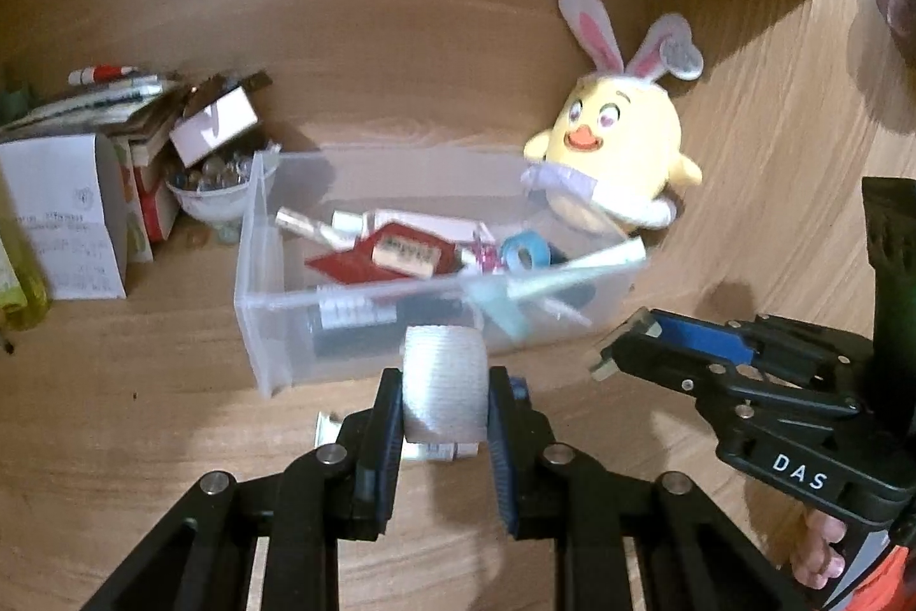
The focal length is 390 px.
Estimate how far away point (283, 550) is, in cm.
4.8
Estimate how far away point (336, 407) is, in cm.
21.1
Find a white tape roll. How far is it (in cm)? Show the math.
Position in the image: (444, 359)
Endpoints: (445, 325), (445, 443)
Size in pixels = 443 - 325 = 118 px
Actual size ≈ 3.7 cm
Distance = focal length · actual size / size in pixels = 390 · 3.7 / 118 = 12.2 cm
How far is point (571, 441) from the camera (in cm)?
21.8
